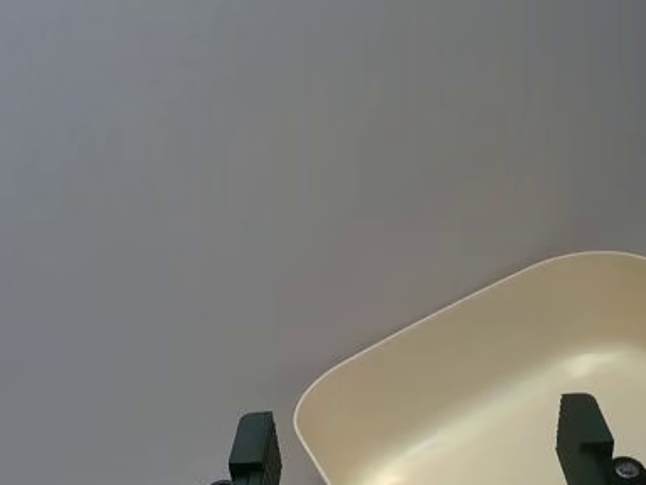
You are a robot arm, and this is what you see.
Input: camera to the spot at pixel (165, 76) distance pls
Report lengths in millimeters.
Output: 337
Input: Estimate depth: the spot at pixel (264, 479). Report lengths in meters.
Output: 0.162
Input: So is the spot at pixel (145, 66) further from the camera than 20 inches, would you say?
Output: nope
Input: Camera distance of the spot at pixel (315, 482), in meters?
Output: 0.408
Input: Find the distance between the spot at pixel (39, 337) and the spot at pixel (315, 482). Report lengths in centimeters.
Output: 18.4
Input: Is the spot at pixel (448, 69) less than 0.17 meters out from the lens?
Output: nope
